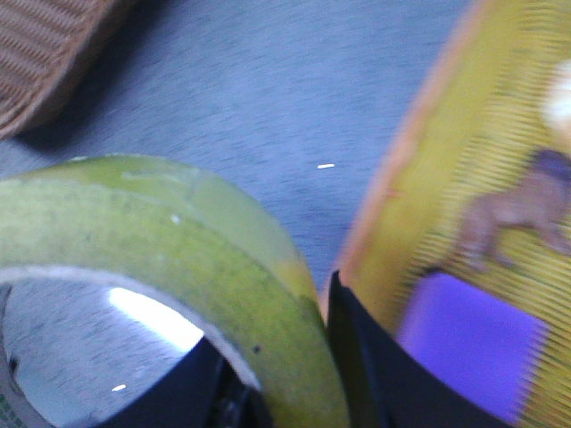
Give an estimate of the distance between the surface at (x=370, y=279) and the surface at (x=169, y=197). Measured in 3D, the distance from the surface at (x=370, y=279) to the surface at (x=169, y=197) is 23.5 centimeters.
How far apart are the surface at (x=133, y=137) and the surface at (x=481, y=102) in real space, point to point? The direct distance between the surface at (x=133, y=137) and the surface at (x=481, y=102) works out to 29.5 centimeters.
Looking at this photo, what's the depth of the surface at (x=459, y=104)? Relative to the camera, the surface at (x=459, y=104) sits at a depth of 33.1 centimeters.
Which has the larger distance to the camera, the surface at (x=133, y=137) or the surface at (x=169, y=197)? Out of the surface at (x=133, y=137) and the surface at (x=169, y=197), the one further from the camera is the surface at (x=133, y=137).
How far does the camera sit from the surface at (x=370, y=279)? In camera coordinates, the surface at (x=370, y=279) has a depth of 29.6 centimeters.
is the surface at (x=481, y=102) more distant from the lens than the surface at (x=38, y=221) Yes.
